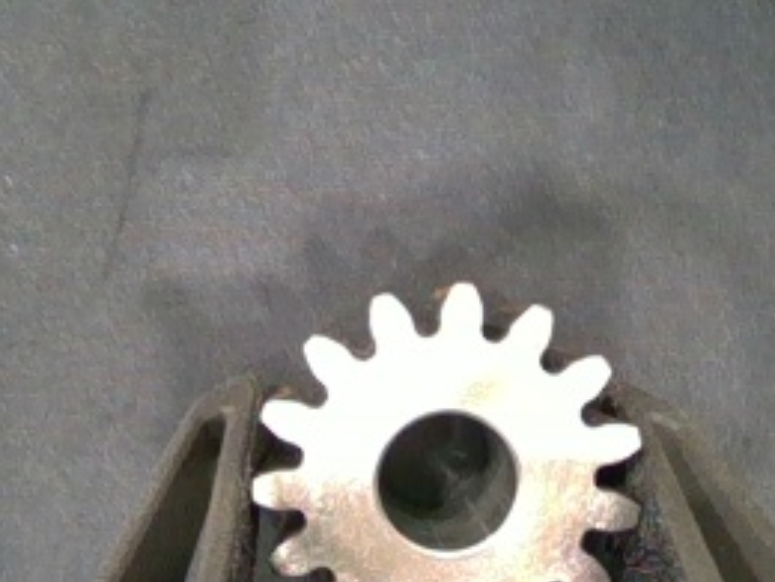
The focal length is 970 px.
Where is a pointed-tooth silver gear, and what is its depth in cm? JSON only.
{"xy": [472, 377], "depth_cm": 10.3}
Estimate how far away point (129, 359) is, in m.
0.128
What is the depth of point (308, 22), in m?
0.123
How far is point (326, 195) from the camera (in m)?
0.126
